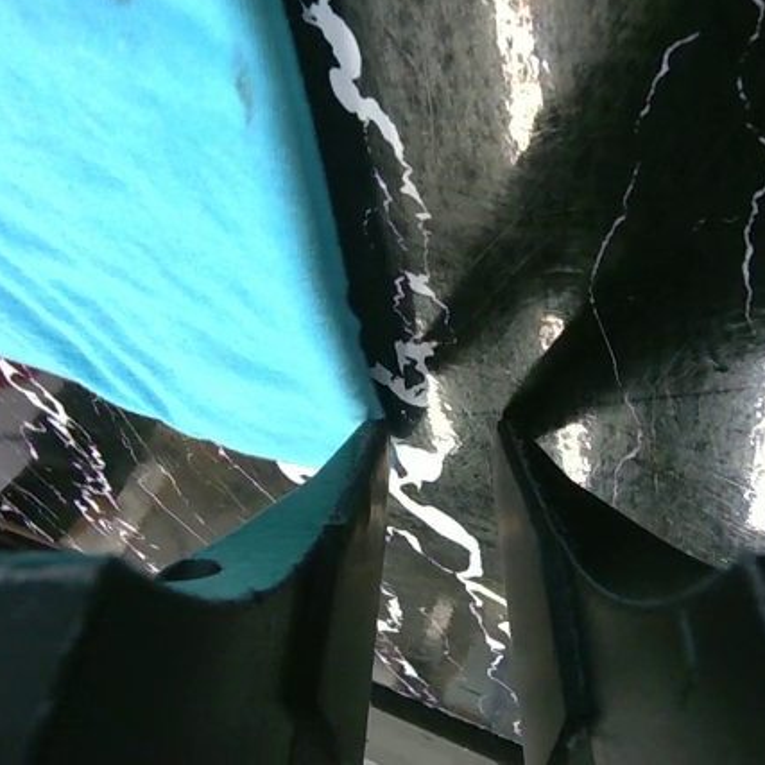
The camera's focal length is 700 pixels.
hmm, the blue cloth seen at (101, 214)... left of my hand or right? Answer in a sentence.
To reach the blue cloth seen at (101, 214), the hand has to go left.
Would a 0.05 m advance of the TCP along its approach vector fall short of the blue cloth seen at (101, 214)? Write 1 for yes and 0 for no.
0
